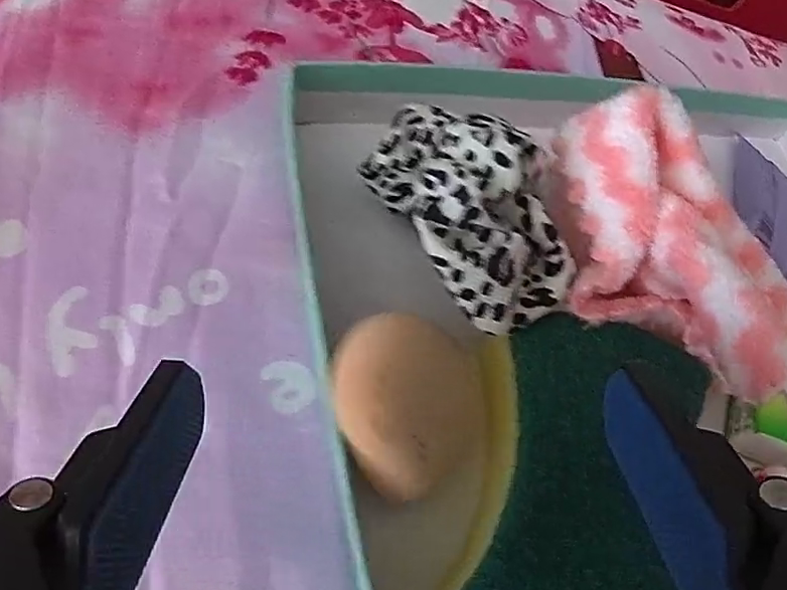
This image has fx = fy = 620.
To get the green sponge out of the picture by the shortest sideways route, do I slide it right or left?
right
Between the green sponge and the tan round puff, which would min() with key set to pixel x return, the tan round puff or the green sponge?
the tan round puff
